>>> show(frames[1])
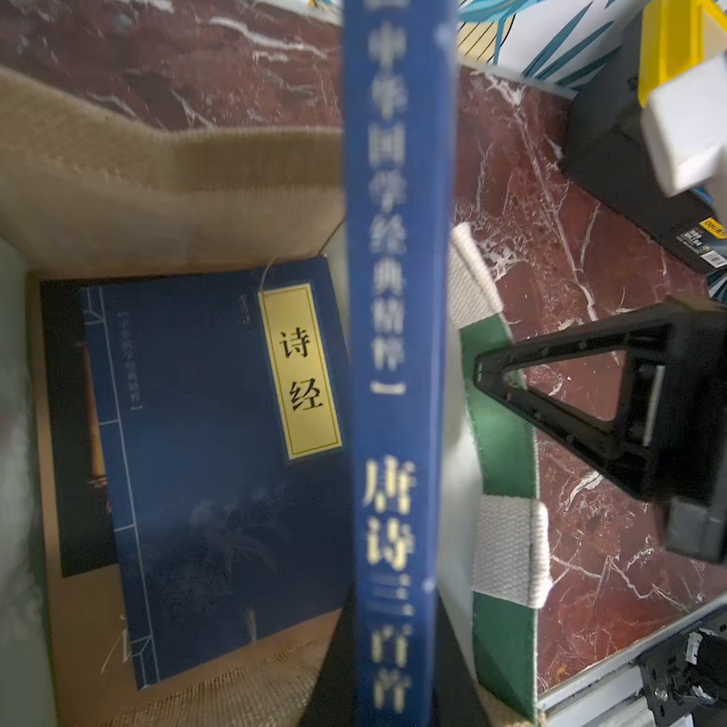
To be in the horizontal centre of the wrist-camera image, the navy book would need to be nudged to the right.
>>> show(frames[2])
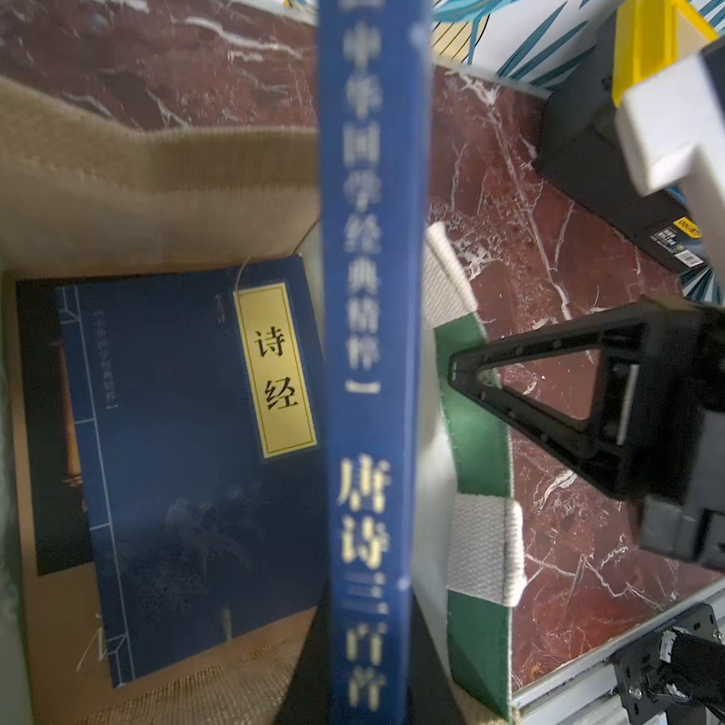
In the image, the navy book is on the left.
